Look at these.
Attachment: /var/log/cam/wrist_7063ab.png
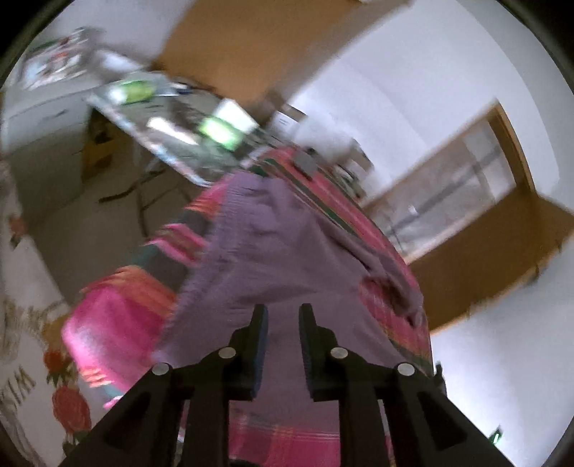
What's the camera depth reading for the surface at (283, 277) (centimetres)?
27.5
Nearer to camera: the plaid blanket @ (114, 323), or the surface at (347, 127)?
plaid blanket @ (114, 323)
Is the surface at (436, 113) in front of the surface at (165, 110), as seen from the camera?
no
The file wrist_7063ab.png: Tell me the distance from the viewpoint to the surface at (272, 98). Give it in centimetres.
102.1
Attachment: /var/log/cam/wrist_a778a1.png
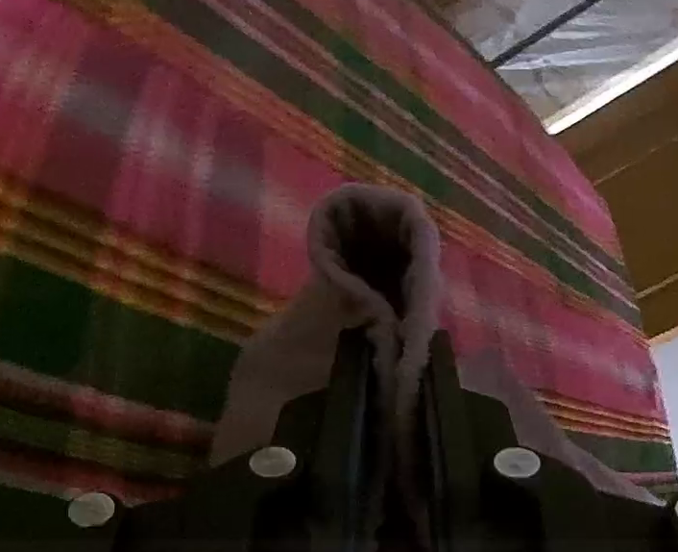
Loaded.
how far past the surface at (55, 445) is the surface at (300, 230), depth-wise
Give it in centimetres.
13.1
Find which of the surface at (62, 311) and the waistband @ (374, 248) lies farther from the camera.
surface at (62, 311)
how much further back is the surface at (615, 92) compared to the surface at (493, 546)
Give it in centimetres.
187.9
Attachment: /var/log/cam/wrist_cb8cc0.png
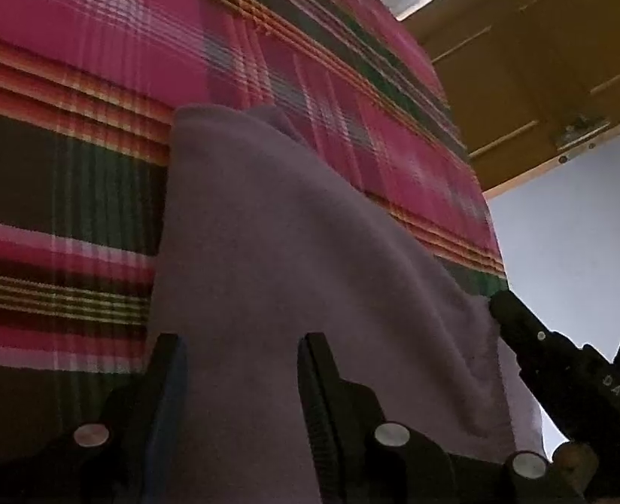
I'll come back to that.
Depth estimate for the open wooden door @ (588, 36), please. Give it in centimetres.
114.1
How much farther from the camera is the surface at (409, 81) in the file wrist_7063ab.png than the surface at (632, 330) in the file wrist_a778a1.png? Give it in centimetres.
30.5
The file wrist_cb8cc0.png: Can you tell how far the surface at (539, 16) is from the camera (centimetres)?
131.4
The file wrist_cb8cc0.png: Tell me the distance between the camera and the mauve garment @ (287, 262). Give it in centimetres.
16.5
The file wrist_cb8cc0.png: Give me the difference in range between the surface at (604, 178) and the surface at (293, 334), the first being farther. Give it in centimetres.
109.8
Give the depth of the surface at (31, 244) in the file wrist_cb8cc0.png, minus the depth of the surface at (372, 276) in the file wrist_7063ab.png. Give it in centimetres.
-34.7
